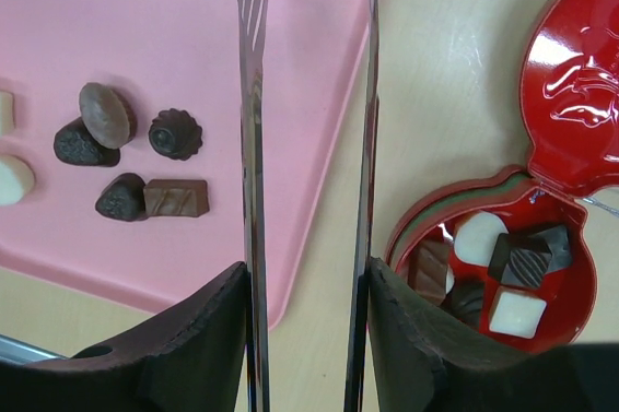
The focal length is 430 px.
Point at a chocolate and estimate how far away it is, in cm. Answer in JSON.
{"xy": [166, 197], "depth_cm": 24.8}
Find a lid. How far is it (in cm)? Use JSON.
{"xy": [597, 68], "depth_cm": 20.0}
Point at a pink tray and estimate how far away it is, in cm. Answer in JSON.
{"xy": [138, 20], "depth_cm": 23.0}
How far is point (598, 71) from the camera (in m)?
0.20
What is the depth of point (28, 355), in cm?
32.3
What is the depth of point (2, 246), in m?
0.29
